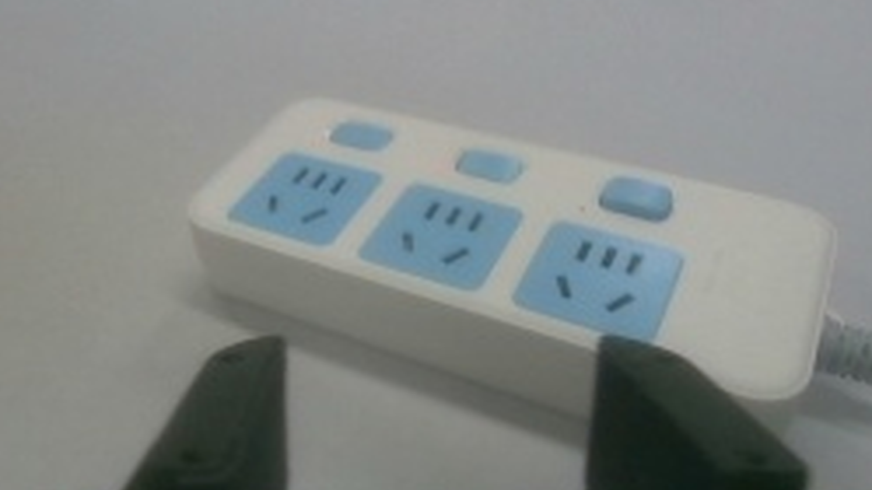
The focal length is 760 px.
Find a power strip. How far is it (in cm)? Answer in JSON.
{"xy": [474, 246], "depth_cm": 19.6}
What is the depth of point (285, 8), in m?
0.352
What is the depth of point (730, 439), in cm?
7.6
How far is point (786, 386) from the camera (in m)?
0.163
